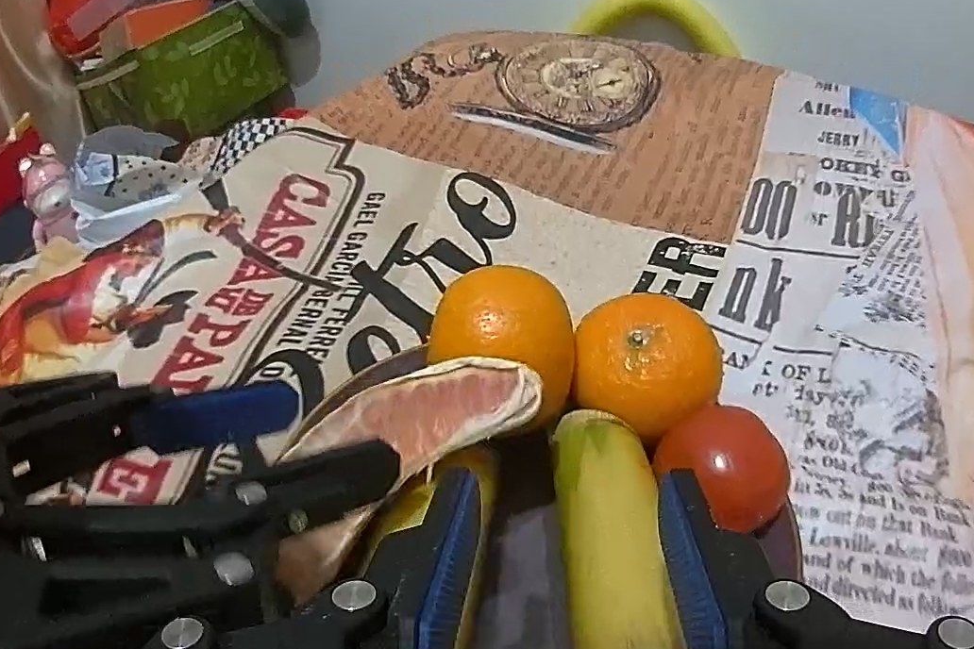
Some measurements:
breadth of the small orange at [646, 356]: 0.056 m
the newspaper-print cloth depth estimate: 0.283 m
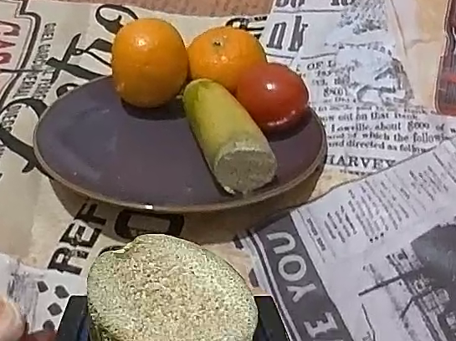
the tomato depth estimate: 0.337 m
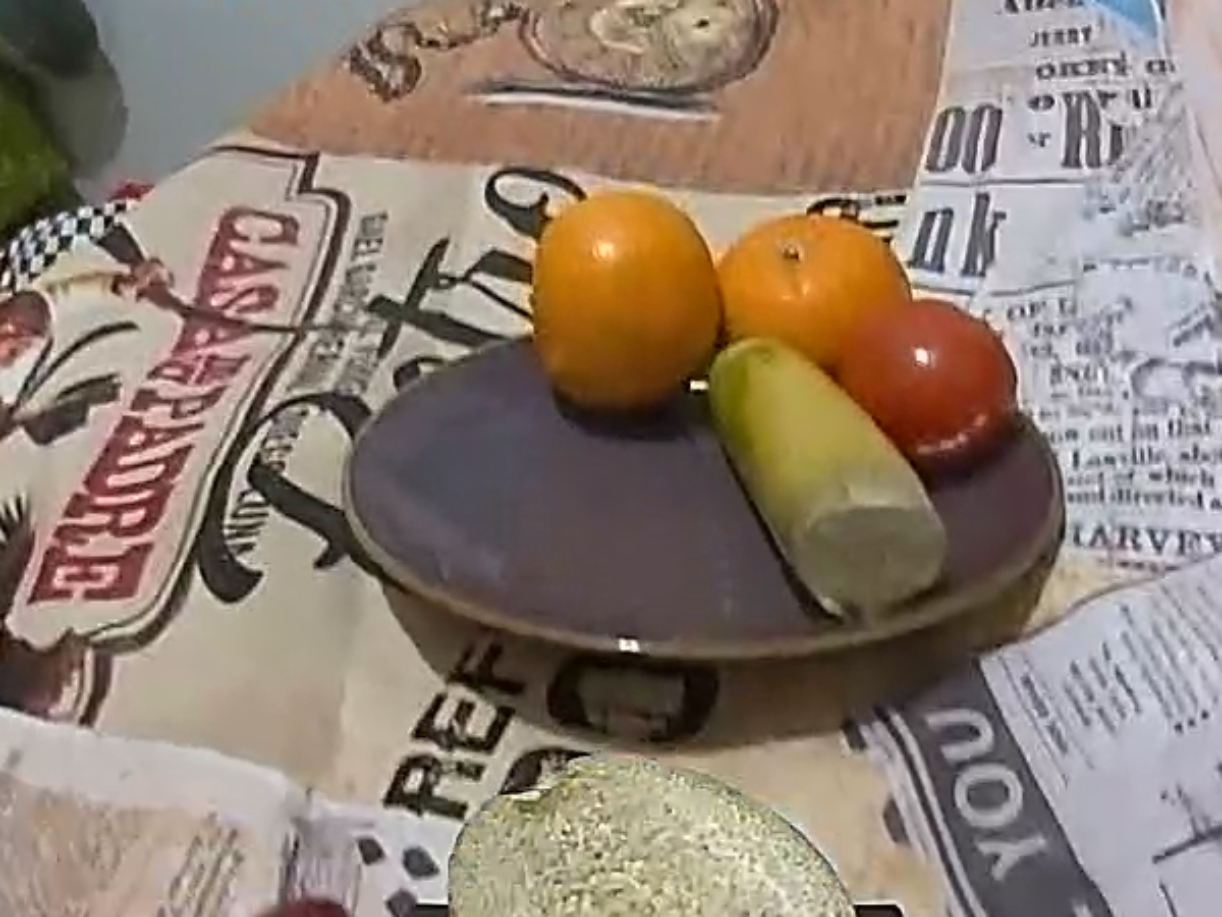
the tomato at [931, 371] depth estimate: 0.332 m
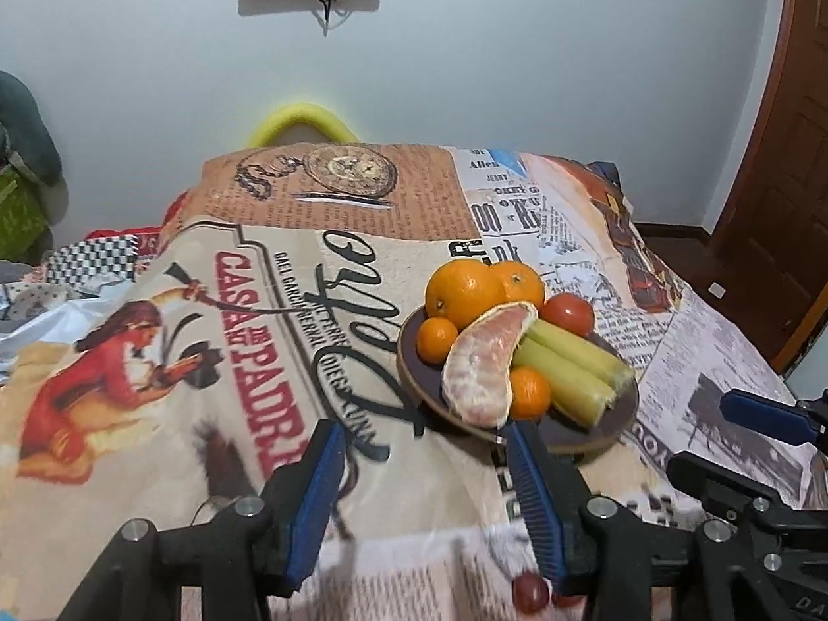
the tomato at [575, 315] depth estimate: 0.331 m
